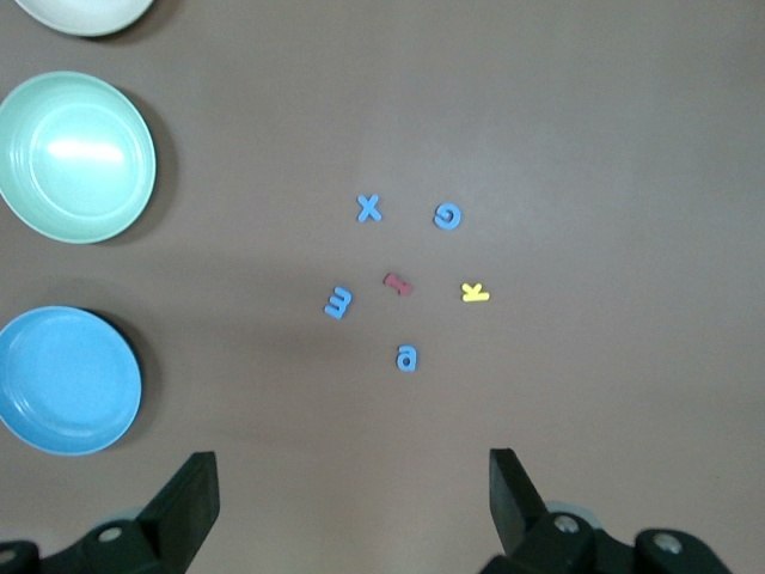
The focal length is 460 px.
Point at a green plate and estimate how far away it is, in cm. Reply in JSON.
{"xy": [75, 157], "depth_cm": 56.8}
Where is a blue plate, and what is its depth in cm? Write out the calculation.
Location: (66, 378)
Opposite edges: (71, 307), (71, 455)
Size in the image = 455 − 307 = 148 px
Real size ≈ 19.6 cm
Depth = focal length × real size / size in the image = 460 × 19.6 / 148 = 60.9 cm
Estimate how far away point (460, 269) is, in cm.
58.6
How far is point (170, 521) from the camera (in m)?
0.115
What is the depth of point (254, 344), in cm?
60.3
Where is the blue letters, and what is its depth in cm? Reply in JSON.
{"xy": [368, 209], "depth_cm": 57.6}
